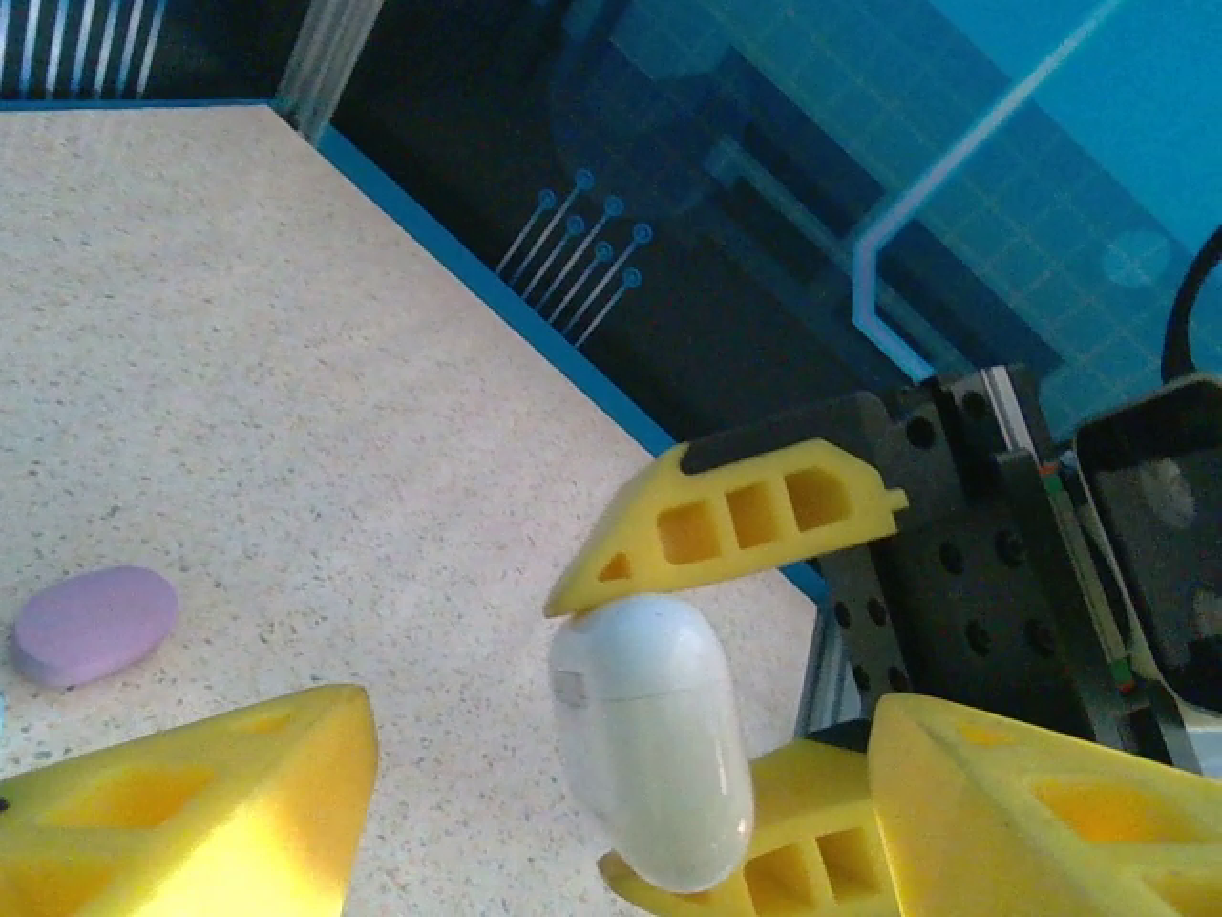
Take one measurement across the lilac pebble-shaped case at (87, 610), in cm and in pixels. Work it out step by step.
True size ≈ 4.6 cm
Opposite edges: (75, 575), (111, 675)
Size in pixels = sqrt((111 - 75)^2 + (675 - 575)^2) = 106 px
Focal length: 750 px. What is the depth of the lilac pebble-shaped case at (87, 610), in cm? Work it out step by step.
Distance = focal length * true size / size in pixels = 750 * 4.6 / 106 = 32.5 cm
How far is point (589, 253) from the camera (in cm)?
71.7
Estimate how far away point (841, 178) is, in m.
0.61
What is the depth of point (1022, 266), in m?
0.59
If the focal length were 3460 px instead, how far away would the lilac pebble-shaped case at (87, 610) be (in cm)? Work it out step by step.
Distance = focal length * true size / size in pixels = 3460 * 4.6 / 106 = 150.2 cm
